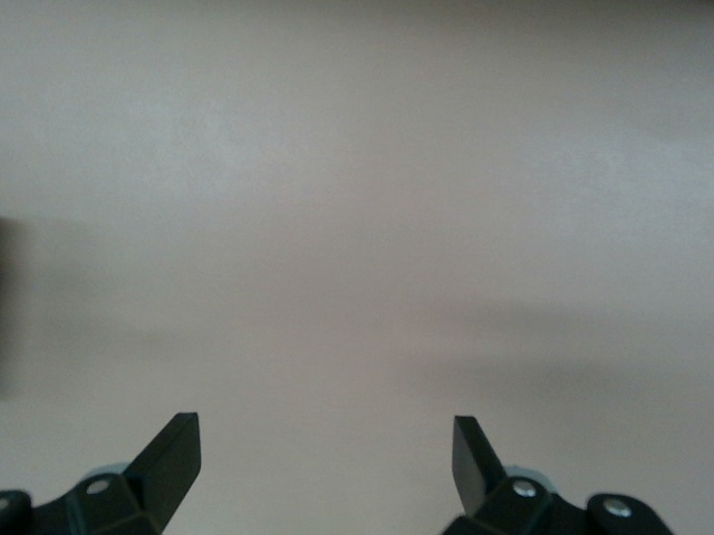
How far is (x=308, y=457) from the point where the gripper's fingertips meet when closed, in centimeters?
46.4

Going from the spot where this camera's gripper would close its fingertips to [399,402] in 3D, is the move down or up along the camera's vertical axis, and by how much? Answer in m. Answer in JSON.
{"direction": "down", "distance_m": 0.116}

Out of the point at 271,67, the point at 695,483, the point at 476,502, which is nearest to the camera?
the point at 476,502

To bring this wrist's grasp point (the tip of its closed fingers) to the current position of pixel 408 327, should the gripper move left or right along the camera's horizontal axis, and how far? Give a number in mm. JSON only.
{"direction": "right", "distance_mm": 73}

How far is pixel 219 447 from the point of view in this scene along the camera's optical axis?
0.583 meters

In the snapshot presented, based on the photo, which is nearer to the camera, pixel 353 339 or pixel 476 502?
pixel 476 502

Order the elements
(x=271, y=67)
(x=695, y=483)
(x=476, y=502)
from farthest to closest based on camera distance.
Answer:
(x=695, y=483) > (x=271, y=67) > (x=476, y=502)

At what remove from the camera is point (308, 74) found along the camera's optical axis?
0.514m

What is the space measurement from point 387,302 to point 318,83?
0.921 ft

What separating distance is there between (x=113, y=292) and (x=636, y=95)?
0.692 m

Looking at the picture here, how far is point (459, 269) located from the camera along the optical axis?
54.0cm

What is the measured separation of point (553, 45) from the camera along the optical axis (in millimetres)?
501

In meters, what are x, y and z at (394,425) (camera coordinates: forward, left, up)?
(0.570, -0.046, -0.207)

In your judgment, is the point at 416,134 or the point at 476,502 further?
the point at 416,134

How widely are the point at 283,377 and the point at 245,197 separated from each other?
0.237 metres

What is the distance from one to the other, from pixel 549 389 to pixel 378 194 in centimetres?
33.5

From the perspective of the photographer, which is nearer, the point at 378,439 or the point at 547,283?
the point at 547,283

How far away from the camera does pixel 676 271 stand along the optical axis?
0.531 meters

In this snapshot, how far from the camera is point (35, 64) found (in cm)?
52.3

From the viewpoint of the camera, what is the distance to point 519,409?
562 mm

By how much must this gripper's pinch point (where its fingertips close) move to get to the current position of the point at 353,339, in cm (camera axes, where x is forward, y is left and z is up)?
(39.3, -0.2, -3.1)

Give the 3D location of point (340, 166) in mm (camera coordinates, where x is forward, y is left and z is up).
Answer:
(527, 23, 125)

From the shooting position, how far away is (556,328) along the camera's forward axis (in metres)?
0.546

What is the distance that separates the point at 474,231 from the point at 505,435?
27.3 centimetres

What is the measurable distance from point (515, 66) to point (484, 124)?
7.5cm

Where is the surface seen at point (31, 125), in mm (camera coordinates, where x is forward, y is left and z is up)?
(533, 409, 179)

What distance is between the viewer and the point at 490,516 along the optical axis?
9.5 centimetres
